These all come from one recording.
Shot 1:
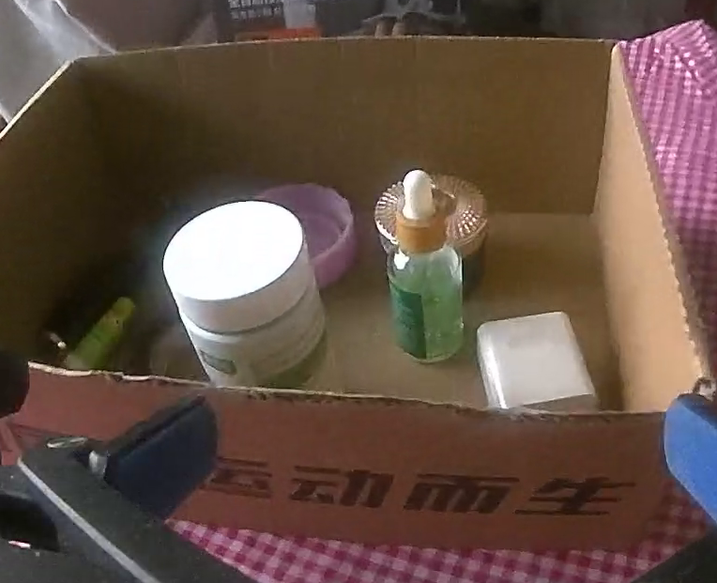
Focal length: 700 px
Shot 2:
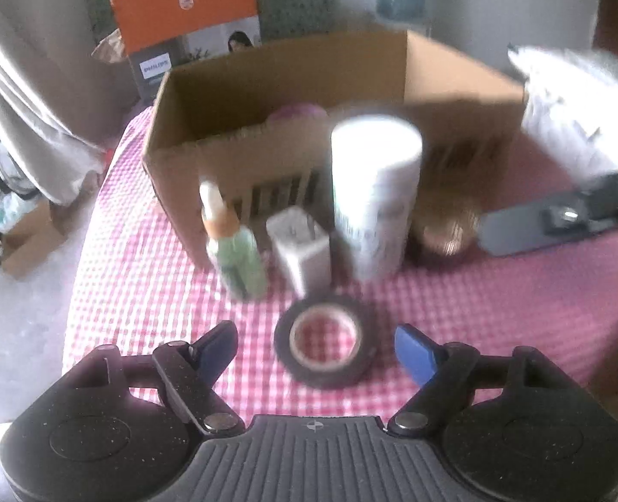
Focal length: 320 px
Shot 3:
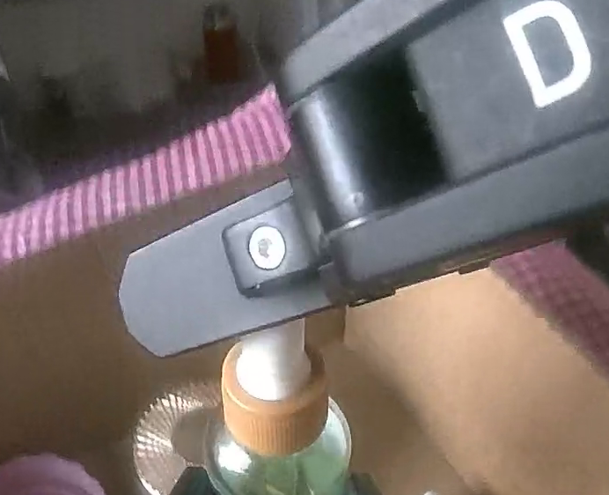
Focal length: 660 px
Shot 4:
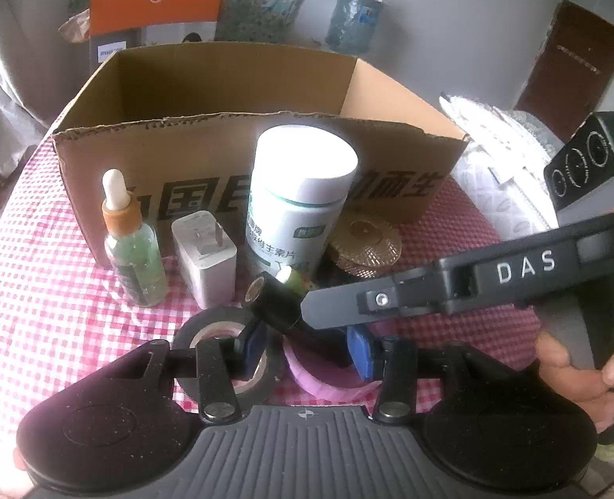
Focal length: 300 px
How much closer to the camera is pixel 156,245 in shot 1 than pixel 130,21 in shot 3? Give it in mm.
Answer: 1004 mm.
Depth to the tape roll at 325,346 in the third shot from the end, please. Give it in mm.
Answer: 196 mm.
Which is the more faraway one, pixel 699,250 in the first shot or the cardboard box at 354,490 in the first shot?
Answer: Pixel 699,250 in the first shot.
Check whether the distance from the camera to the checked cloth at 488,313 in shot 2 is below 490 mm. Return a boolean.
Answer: True
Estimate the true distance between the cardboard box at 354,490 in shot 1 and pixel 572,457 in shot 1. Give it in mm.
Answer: 70 mm.
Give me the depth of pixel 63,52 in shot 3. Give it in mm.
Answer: 1350 mm.
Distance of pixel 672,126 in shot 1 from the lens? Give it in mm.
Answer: 409 mm.
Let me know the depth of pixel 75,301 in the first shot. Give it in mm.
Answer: 342 mm.
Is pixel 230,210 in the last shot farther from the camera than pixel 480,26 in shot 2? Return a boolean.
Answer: False
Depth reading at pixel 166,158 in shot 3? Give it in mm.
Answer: 395 mm.
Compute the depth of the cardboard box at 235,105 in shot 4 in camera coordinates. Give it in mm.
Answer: 313 mm.
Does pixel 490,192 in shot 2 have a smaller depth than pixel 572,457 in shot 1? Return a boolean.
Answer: False
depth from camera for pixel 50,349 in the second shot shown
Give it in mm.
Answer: 661 mm.
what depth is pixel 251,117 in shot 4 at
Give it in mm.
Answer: 135 mm.
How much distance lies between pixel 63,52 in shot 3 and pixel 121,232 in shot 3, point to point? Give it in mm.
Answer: 1300 mm.
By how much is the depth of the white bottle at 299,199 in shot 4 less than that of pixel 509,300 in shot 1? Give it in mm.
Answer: 198 mm.
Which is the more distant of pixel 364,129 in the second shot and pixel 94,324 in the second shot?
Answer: Pixel 94,324 in the second shot.
